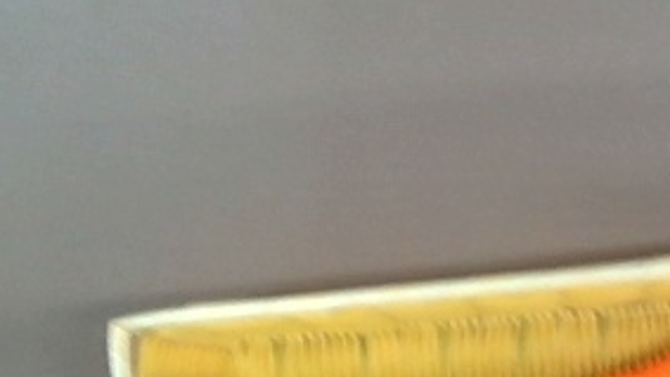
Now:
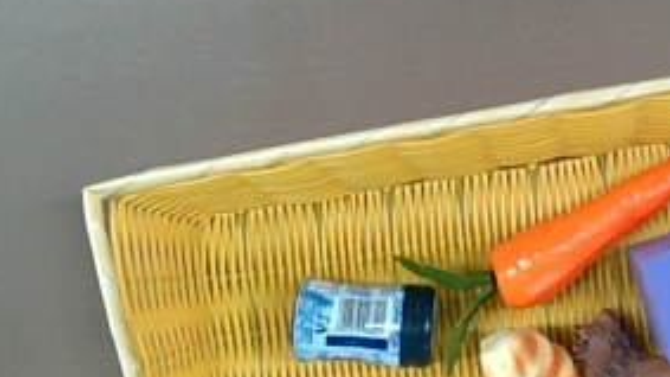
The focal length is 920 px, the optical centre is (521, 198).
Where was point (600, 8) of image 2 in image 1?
out of view
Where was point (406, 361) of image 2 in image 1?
out of view
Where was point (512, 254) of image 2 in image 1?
out of view
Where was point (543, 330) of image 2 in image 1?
out of view
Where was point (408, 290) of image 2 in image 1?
out of view
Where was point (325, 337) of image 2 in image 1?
out of view
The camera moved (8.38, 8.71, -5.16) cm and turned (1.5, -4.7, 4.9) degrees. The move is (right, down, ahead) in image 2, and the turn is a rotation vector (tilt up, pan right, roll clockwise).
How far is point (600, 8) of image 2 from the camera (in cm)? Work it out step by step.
Same point in image 1: out of view, so can't triangulate
Depth ≈ 54.3 cm
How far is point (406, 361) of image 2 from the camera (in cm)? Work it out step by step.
Same point in image 1: out of view, so can't triangulate
Depth ≈ 51.7 cm
